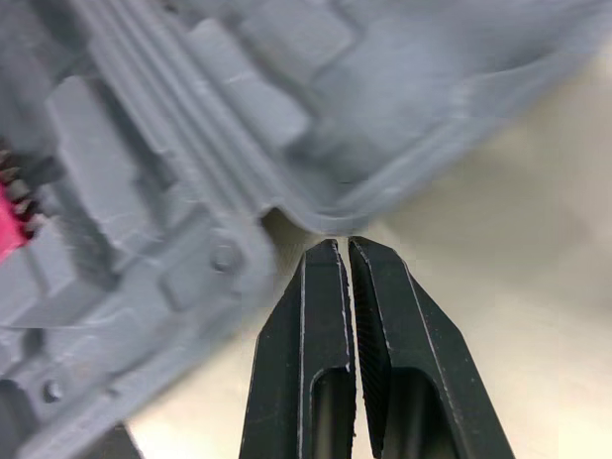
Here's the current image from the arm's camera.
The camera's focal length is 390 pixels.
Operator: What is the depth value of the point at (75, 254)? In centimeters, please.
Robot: 12.2 cm.
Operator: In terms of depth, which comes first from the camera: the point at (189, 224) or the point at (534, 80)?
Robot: The point at (534, 80), I think.
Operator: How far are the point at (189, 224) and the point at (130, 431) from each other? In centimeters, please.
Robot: Best guess: 6.8 cm.
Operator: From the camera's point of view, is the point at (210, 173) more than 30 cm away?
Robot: No
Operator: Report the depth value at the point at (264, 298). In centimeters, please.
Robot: I'd estimate 10.3 cm.
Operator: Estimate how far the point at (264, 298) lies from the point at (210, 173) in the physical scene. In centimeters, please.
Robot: Around 3.9 cm, point to point.
